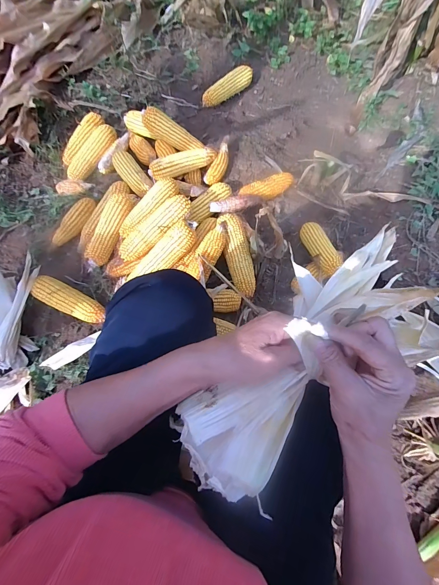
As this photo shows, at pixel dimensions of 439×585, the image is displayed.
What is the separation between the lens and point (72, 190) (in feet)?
2.798

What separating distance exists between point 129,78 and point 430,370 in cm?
127.2

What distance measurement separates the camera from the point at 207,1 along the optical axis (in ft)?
3.216

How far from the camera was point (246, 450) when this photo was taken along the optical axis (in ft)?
0.885

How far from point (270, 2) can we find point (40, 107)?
3.232ft

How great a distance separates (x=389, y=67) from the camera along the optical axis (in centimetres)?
93.6

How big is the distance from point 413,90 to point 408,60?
11.8 cm

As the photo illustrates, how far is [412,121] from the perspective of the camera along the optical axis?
3.202 ft

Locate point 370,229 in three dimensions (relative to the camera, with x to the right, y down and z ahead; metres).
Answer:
(0.451, -0.188, 0.854)

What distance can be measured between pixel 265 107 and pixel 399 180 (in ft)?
1.687

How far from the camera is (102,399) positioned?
0.281 meters

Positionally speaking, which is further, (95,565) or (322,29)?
(322,29)

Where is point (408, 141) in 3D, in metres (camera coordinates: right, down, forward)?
(0.606, -0.484, 0.919)

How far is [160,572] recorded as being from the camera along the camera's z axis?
19.9cm

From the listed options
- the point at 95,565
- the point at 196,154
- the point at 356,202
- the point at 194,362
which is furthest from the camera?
the point at 356,202

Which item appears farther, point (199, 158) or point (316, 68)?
point (316, 68)

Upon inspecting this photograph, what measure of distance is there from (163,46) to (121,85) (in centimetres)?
22.3

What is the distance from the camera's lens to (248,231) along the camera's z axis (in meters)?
0.706

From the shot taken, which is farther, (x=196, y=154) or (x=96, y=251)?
(x=196, y=154)

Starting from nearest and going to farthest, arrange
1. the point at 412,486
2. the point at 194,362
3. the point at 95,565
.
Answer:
the point at 95,565
the point at 194,362
the point at 412,486

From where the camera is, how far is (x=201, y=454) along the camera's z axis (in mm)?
287

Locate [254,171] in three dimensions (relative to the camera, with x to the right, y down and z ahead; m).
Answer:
(0.104, -0.361, 0.858)

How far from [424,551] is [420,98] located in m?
1.326
